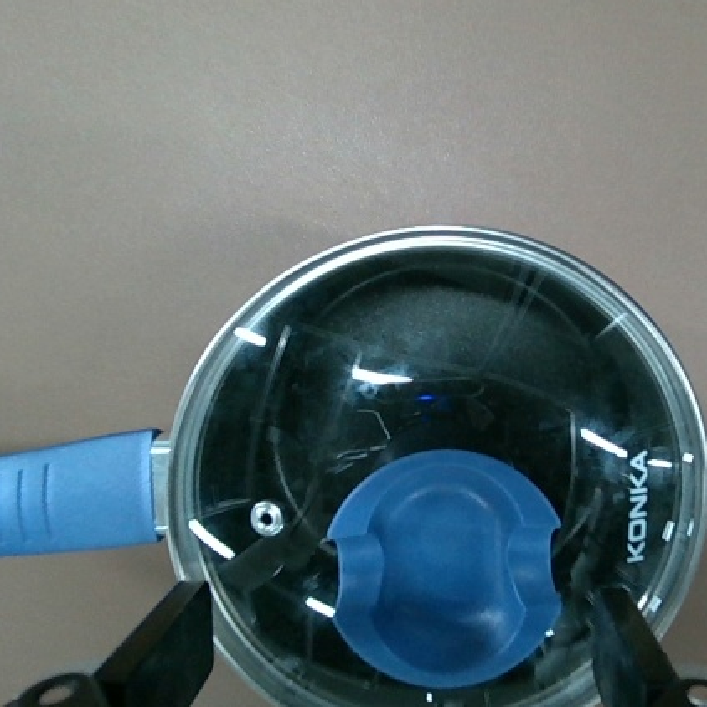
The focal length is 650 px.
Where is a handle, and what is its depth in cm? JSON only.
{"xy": [69, 496], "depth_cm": 21.6}
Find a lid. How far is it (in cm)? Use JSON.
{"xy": [431, 382], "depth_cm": 20.5}
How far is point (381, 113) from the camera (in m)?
0.27
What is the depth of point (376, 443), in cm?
20.3
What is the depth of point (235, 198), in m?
0.28
